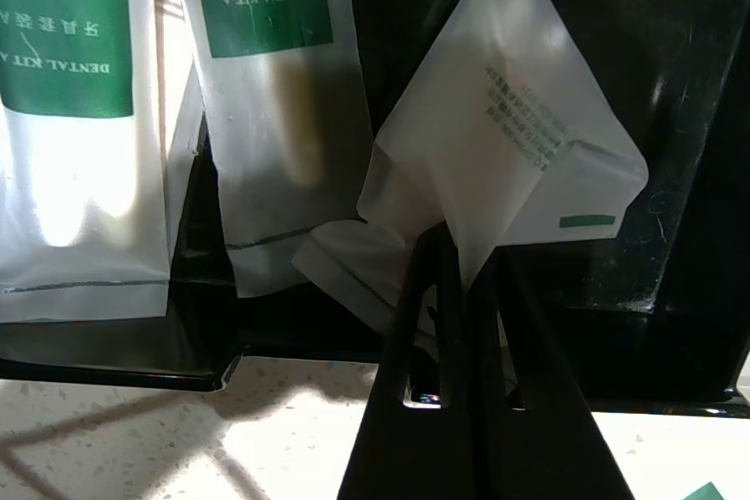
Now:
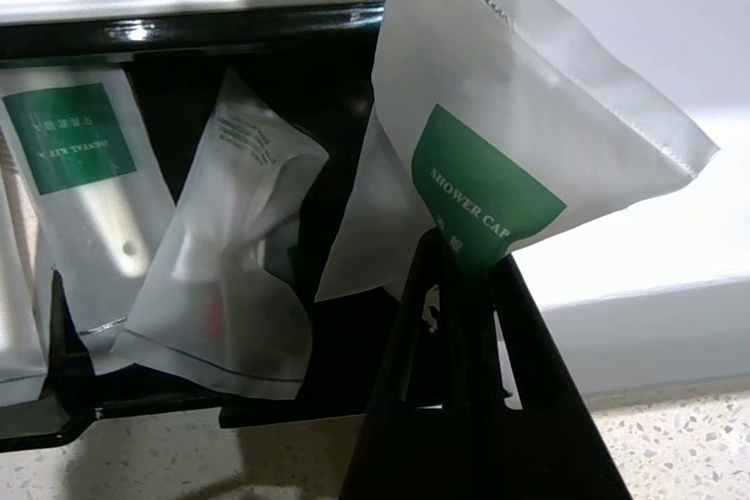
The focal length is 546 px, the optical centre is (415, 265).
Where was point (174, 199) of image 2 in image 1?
[368, 91]
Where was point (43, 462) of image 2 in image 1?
hidden
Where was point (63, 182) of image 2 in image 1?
[245, 45]
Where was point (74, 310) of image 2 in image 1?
[228, 217]
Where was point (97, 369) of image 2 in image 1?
[240, 291]
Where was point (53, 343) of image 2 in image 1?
[179, 241]
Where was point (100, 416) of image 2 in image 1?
[250, 354]
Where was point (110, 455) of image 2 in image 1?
hidden
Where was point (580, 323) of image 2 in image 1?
hidden
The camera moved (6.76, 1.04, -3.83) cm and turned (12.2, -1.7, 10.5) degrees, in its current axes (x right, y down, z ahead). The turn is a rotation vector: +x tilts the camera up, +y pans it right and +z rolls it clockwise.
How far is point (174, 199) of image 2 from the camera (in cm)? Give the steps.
In image 1: (368, 91)
Lens distortion: small
Without the rotation = (368, 91) rotated by (-12.2, 1.7, -10.5) degrees = (367, 222)
Shift in x = 367 - 174 = 193 px
Pixels from centre = 367 - 415 = -48 px
Depth = (focal length × move right - pixels from centre × move ahead) / shift = (546 × 6.76 - (-48) × (-3.83)) / 193 = (3690.96 - 183.84) / 193 = 3507.12 / 193 = 18.2 cm
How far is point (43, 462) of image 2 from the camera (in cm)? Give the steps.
In image 1: hidden, so can't triangulate
Estimated depth ≈ 21.5 cm
